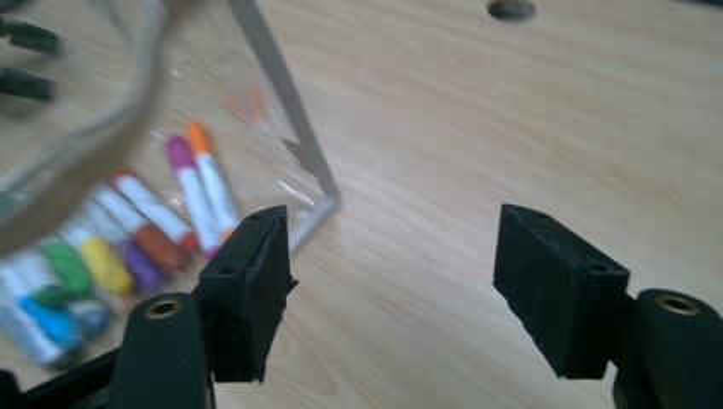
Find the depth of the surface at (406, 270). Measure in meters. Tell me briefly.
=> About 0.248 metres from the camera.
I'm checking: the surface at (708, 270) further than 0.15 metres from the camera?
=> Yes.
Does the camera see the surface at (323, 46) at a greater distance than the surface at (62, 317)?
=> Yes.
